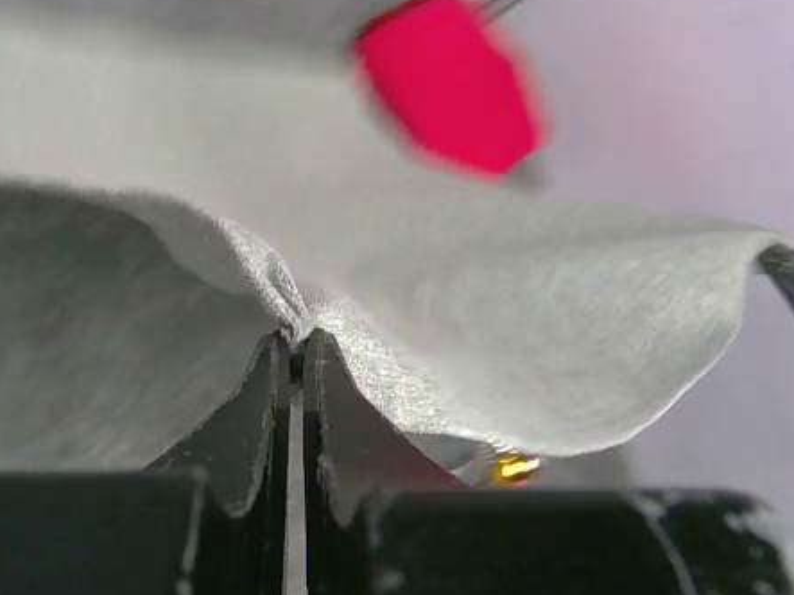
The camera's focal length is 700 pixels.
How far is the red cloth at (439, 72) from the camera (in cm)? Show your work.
Physical size: about 22.0 cm
Edge pixels: (397, 9), (506, 171)
Size in the image = sqrt((506 - 397)^2 + (171 - 9)^2) = 195 px
Depth = focal length * physical size / size in the image = 700 * 22.0 / 195 = 79.0 cm
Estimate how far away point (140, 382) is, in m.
0.47
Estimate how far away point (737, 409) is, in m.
0.78
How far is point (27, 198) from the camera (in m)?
0.47
